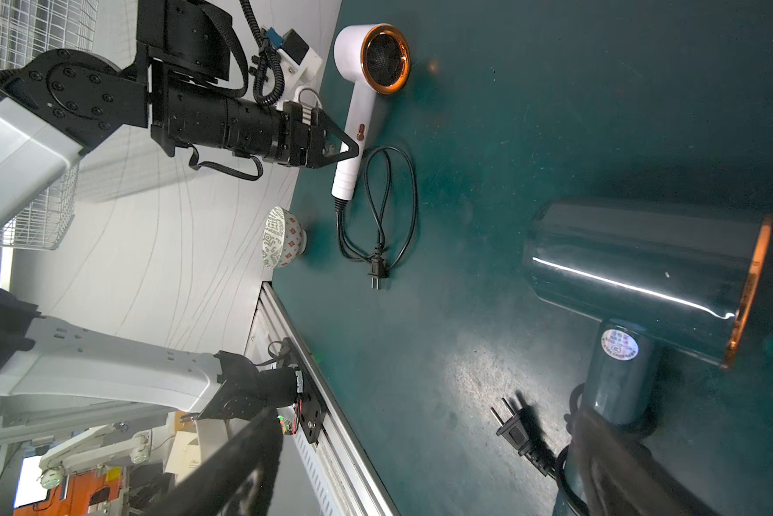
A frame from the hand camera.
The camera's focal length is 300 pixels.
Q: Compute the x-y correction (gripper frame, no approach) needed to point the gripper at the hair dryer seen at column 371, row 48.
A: 76 mm to the left, then 145 mm up.
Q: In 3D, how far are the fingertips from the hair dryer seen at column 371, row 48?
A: 449 mm.
